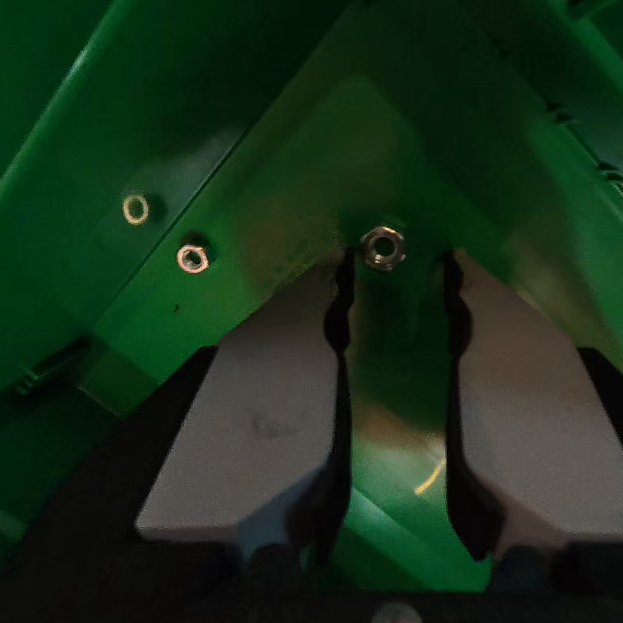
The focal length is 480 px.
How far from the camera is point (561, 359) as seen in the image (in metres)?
0.084

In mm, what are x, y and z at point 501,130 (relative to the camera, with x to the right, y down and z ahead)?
(57, -53, 132)

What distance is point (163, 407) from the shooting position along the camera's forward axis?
0.289ft

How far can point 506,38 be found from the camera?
0.371ft

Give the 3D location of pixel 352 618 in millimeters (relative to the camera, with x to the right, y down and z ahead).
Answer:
(5, 32, 52)

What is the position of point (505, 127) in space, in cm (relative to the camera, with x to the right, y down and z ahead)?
(5.8, -5.4, 13.1)

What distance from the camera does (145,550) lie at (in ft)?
0.220

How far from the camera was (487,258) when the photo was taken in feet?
0.483

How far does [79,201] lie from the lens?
11.0 cm

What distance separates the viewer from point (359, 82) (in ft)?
0.447

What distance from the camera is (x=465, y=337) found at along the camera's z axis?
3.88 inches

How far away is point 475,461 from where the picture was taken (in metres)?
0.069
